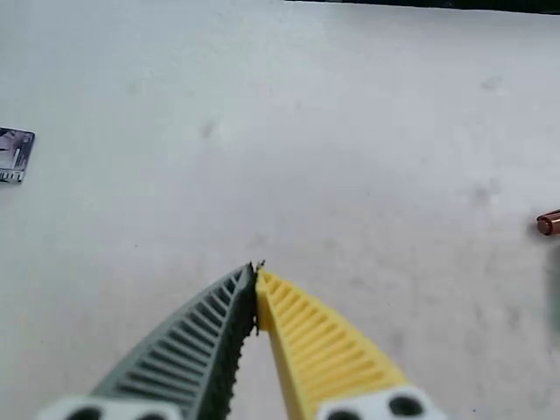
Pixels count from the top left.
What's the 3D distance the spot at pixel column 205, row 322 to the small card at column 15, row 155? Report lengths in centimetres.
25.1 centimetres
What's the 3D distance the spot at pixel column 558, row 272 to the spot at pixel column 261, row 149? Report lengths in centimetres.
19.4 centimetres
What's the 3D distance the spot at pixel column 51, row 189 to the spot at pixel column 31, row 95? Report lengths in centimetres.
12.0 centimetres
What's the 3D distance the spot at pixel column 303, row 116 to the spot at pixel column 84, row 166? Report lengths in centimetres.
16.2 centimetres
does the small card at column 15, row 155 sit further than 41 centimetres away from the lens
True or false?
false
